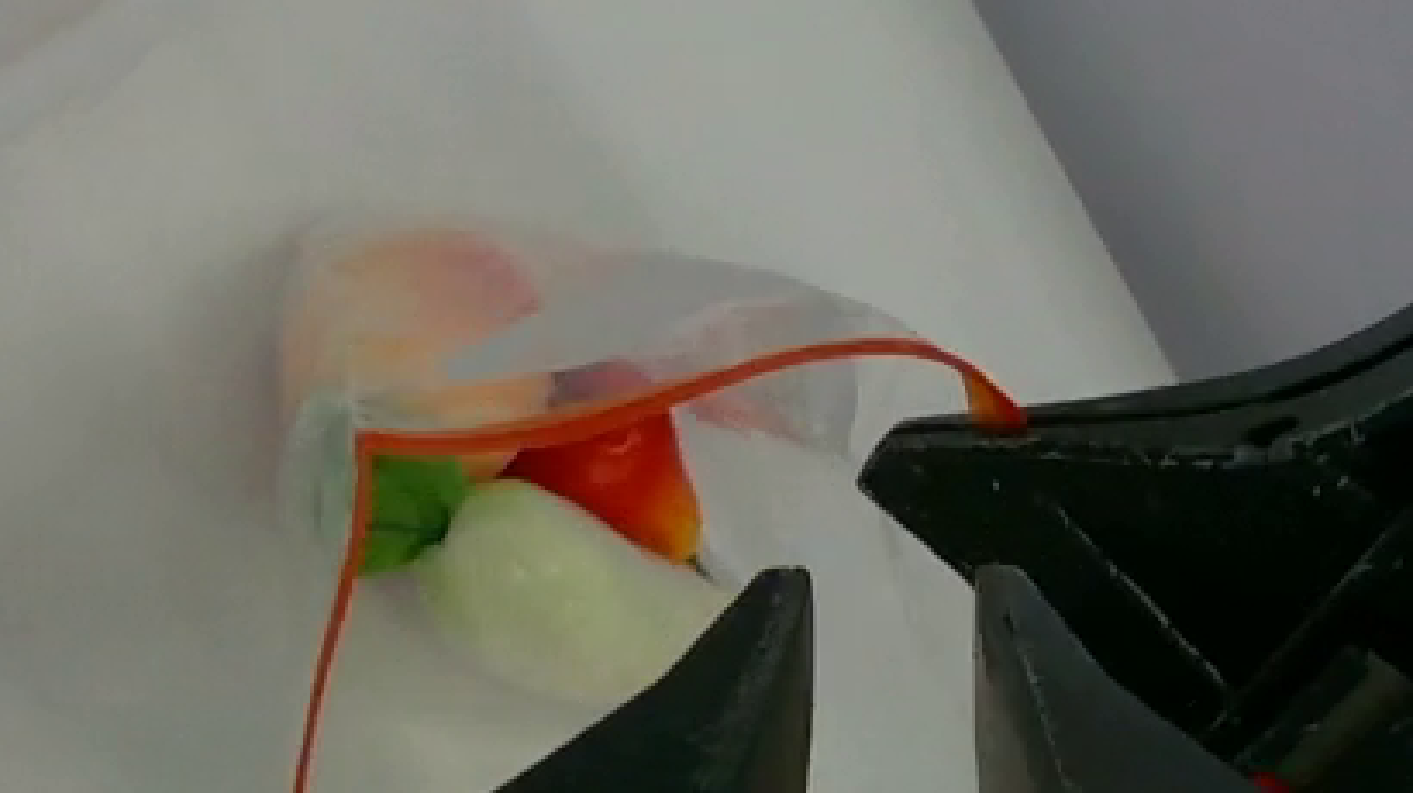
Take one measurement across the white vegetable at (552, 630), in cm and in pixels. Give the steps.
True size ≈ 5.1 cm
Opposite edges: (525, 691), (601, 524)
Apparent size = √((601 − 525)² + (691 − 524)²) = 183 px
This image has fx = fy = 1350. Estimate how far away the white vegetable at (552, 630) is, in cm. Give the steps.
Distance = focal length × true size ÷ apparent size = 1350 × 5.1 ÷ 183 = 37.6 cm
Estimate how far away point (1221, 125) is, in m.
0.676
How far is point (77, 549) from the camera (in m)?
0.372
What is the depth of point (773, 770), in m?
0.118
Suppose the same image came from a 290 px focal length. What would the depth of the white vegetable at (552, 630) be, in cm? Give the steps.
Distance = focal length × true size ÷ apparent size = 290 × 5.1 ÷ 183 = 8.1 cm
